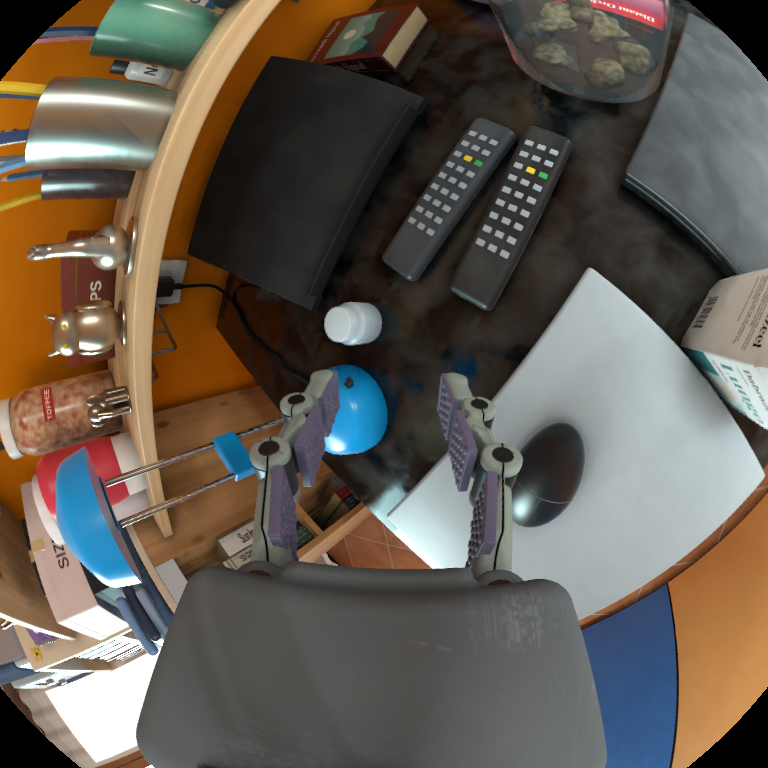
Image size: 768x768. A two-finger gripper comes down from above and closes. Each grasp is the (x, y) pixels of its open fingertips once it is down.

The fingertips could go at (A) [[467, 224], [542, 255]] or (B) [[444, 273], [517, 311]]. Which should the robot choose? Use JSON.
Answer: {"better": "A", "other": "off_balance"}

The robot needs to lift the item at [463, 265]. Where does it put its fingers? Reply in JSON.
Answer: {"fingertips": [[482, 201], [545, 235]]}

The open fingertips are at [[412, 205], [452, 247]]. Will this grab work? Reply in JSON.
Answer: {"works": true}

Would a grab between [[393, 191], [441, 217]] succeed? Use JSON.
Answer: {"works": false, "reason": "finger_hits_object"}

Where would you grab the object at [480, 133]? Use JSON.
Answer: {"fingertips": [[424, 183], [477, 213]]}

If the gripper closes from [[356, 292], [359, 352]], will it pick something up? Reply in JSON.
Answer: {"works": true}

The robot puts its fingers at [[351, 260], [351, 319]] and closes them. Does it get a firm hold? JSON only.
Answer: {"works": false, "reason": "finger_hits_object"}

